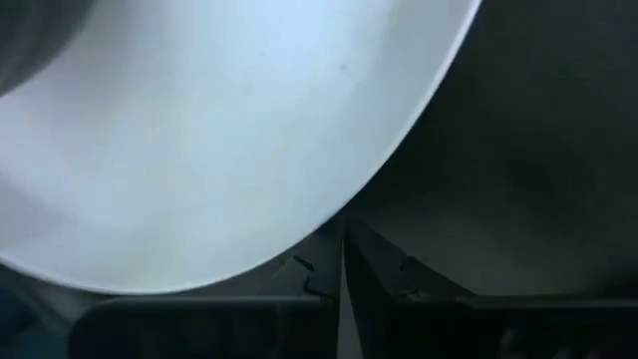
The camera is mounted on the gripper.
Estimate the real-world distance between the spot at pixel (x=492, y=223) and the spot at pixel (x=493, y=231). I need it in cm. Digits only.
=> 0.3
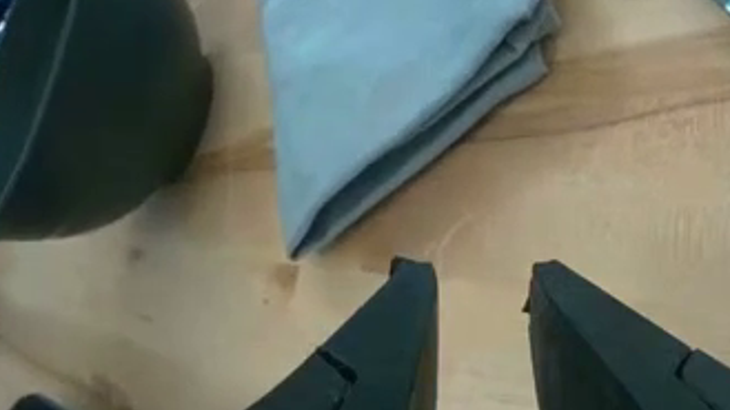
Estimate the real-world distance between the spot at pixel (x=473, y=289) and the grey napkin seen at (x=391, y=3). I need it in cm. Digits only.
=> 9.2
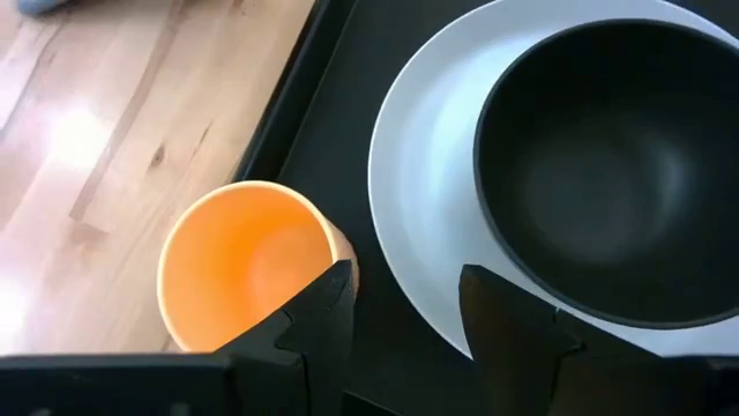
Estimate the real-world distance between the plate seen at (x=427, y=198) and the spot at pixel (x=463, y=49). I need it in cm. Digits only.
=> 11.7
